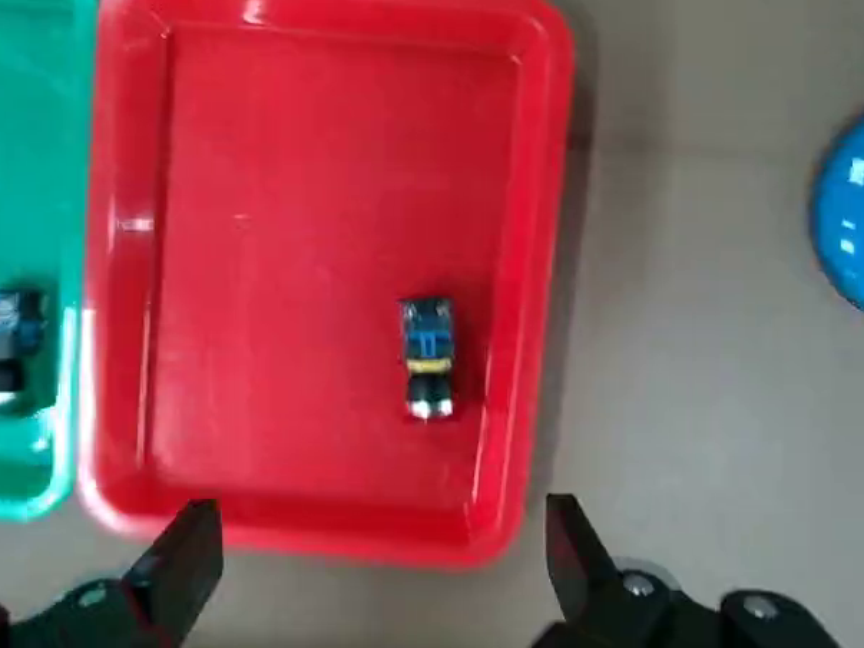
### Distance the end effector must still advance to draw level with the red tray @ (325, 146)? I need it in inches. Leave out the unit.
7.8

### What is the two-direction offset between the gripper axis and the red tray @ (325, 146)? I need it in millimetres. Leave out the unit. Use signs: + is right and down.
-49, -130

